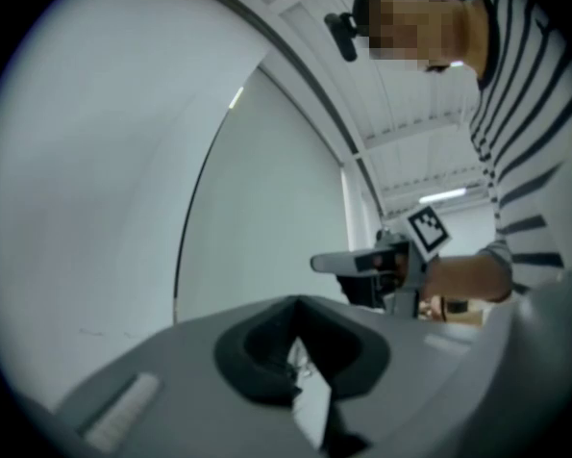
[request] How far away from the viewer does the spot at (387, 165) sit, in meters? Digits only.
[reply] 2.071
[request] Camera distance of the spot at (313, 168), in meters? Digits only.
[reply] 1.097
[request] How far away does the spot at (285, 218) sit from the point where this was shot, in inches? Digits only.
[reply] 27.6
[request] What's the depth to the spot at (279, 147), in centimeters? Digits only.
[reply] 76.9
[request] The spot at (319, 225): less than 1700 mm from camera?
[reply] Yes.
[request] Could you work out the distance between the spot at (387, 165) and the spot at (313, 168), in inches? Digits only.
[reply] 76.6
